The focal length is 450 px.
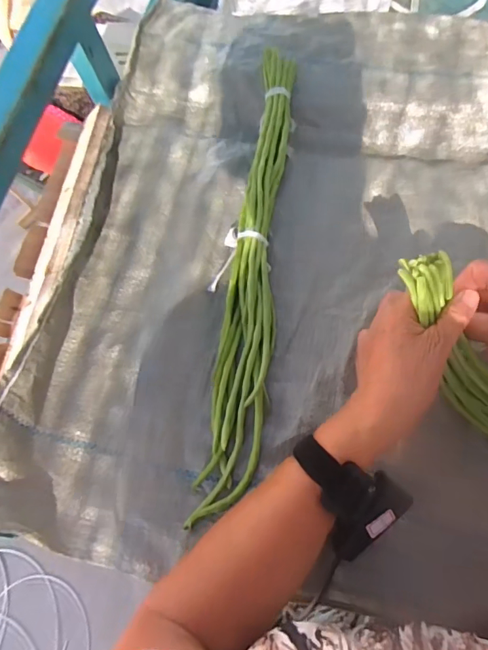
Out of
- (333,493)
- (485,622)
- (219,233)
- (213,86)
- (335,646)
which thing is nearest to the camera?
(335,646)

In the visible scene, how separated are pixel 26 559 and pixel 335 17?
1.346 m

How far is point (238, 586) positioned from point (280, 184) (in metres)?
0.397

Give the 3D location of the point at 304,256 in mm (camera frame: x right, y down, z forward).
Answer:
(65, -73, 473)

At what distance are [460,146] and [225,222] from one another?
0.984 ft

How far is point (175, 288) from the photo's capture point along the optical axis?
465 millimetres

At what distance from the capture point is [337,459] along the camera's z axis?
0.312 m

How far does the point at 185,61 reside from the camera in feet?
1.848

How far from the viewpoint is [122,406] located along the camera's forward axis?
0.425 meters

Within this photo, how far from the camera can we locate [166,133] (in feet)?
1.790

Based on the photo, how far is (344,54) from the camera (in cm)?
52.9

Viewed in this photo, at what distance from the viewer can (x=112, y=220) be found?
49.9 centimetres

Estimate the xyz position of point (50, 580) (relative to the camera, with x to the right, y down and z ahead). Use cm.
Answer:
(-48.9, 65.0, 118.1)

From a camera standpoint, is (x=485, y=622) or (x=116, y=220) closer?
(x=485, y=622)

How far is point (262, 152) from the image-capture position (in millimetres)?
486

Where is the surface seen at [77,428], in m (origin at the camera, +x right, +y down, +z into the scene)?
(-0.154, 0.096, 0.427)

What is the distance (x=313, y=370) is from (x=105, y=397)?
20.0 cm

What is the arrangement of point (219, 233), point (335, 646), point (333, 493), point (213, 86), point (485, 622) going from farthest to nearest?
point (213, 86), point (219, 233), point (485, 622), point (333, 493), point (335, 646)

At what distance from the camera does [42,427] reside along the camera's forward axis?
1.391 ft

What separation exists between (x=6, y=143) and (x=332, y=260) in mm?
321

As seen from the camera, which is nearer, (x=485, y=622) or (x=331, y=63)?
(x=485, y=622)

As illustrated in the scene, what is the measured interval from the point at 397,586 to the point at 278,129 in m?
0.460
